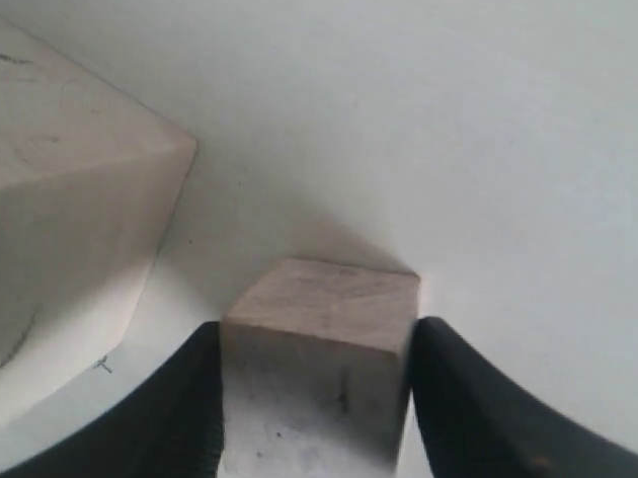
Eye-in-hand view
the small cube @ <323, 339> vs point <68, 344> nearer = The small cube @ <323, 339>
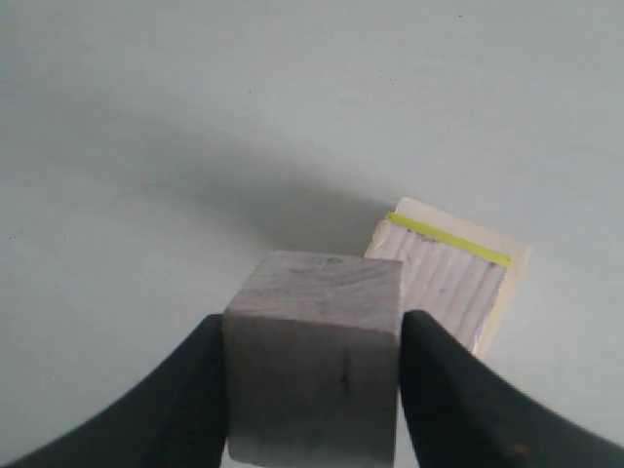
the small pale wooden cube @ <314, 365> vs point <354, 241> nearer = The small pale wooden cube @ <314, 365>
